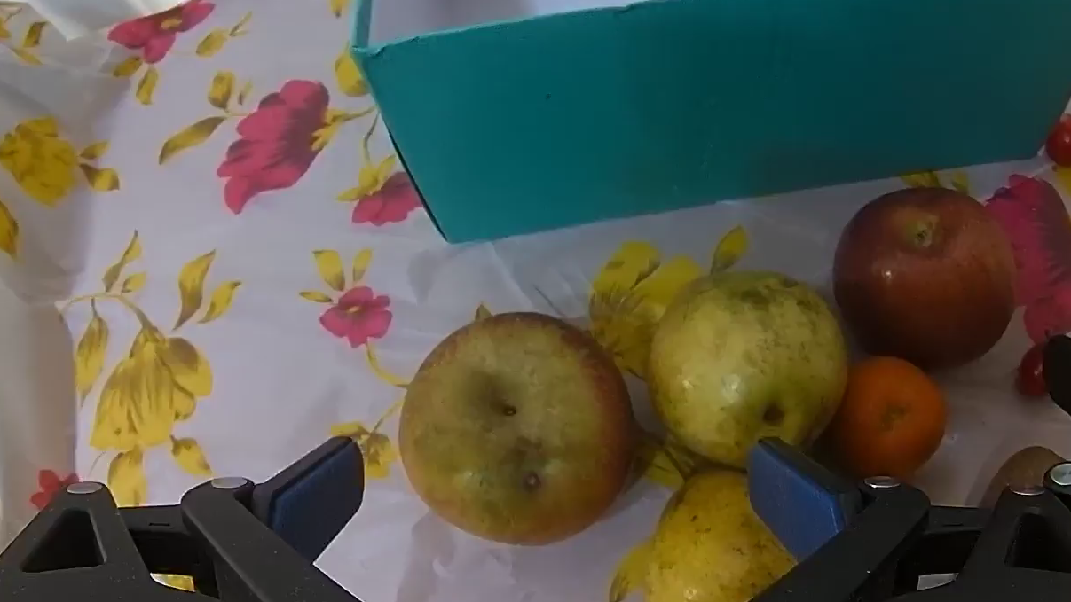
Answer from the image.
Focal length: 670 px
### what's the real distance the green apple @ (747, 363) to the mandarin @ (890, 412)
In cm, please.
about 5.4 cm

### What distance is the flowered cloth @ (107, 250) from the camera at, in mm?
about 303 mm

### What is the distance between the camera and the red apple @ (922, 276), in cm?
about 18.7 cm

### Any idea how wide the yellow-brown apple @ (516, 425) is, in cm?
about 6.8 cm

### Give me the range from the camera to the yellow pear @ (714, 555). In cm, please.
about 15.6 cm

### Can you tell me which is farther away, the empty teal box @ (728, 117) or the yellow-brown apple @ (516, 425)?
the empty teal box

